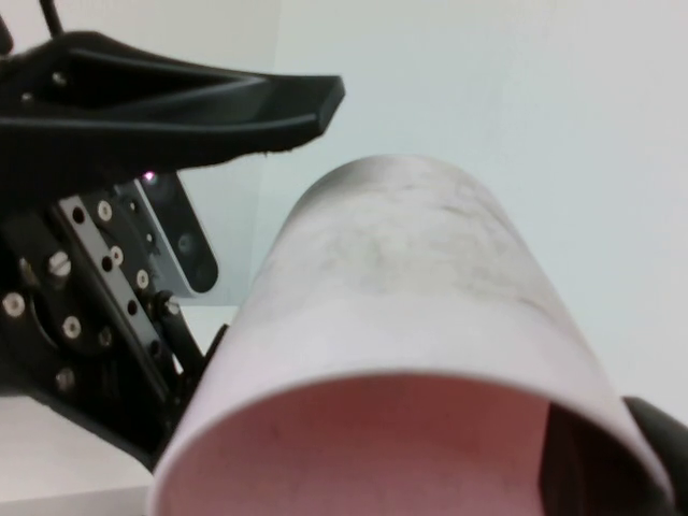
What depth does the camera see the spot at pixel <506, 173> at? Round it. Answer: 65 cm.
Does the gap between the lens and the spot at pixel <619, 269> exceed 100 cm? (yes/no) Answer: No.
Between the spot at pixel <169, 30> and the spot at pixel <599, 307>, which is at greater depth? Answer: The spot at pixel <169, 30>.
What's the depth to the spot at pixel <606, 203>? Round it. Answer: 57 cm.
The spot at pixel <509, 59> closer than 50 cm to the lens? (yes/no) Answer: No.
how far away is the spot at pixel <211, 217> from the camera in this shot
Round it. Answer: 106 cm.
